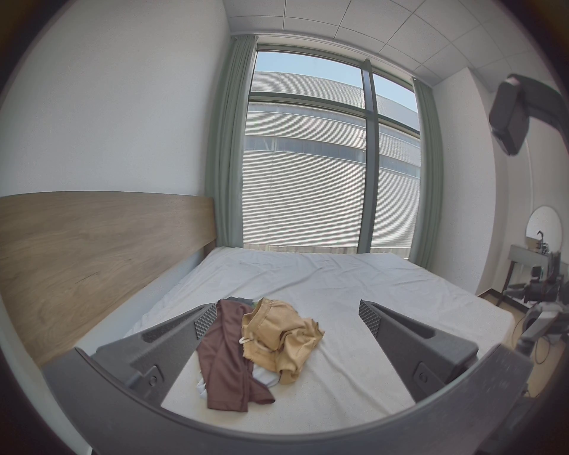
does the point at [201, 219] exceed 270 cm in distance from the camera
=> No
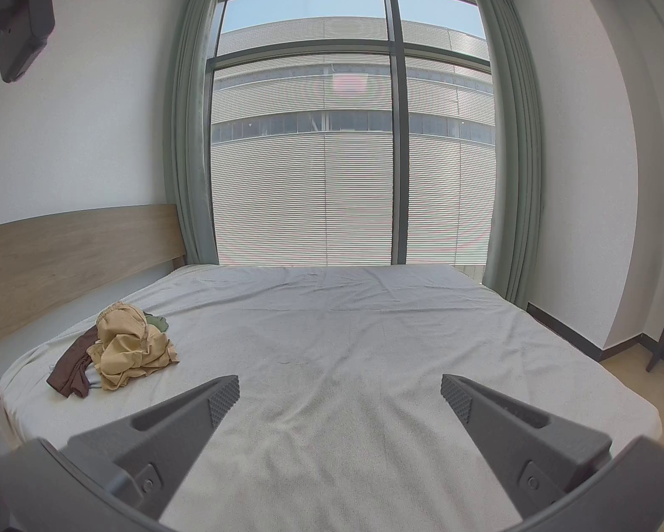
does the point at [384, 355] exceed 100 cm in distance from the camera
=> No
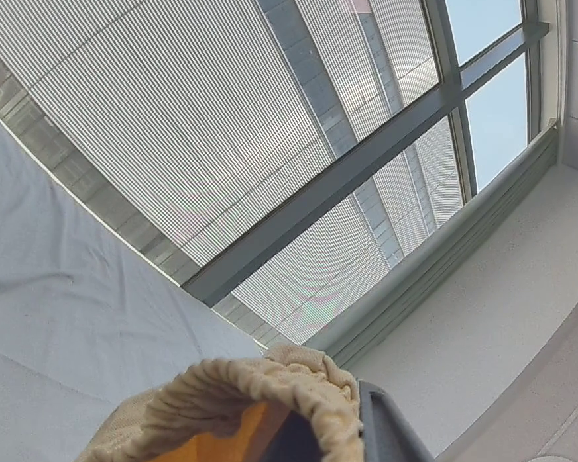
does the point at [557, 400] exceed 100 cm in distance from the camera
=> Yes
